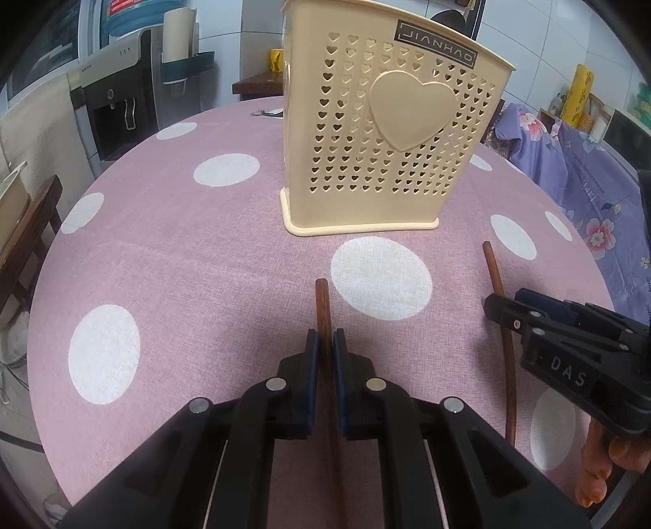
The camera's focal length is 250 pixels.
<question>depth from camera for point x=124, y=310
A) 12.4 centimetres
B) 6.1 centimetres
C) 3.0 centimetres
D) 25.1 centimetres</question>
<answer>A)</answer>
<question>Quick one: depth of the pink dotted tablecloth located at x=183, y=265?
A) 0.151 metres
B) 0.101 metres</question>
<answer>A)</answer>
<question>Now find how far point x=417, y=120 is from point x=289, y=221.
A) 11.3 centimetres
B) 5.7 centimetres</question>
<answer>A)</answer>
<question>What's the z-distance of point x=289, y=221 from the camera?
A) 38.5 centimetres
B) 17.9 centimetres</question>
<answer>B)</answer>
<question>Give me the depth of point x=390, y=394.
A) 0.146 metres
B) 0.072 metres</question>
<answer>B)</answer>
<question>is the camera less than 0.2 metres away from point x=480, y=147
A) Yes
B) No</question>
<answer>B)</answer>
